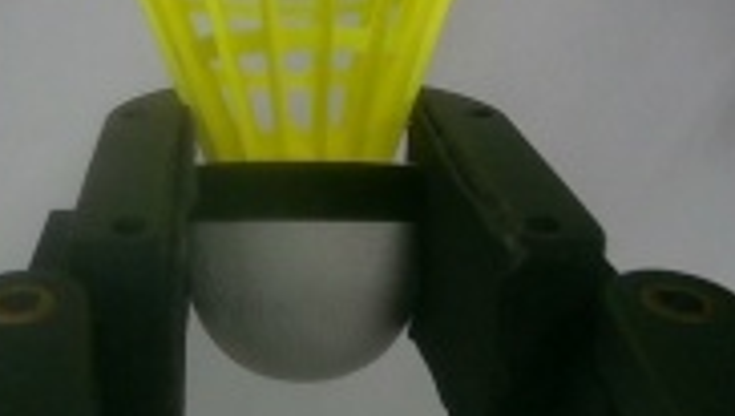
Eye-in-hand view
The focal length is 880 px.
Of the two, the spot at (42, 111) and the spot at (272, 58), which one is farther back? The spot at (42, 111).
Can you tell me whether the spot at (131, 292) or the spot at (720, 86) is closer to the camera? The spot at (131, 292).
Could you work out the distance between the spot at (131, 292) and the spot at (337, 321)? Roughly is fine. About 1 inch.
What's the straight distance from the spot at (611, 280) over to the spot at (720, 86)? Roughly is fine. About 11 inches.
Which is the closer of the two, the spot at (337, 321) or the spot at (62, 46)? The spot at (337, 321).
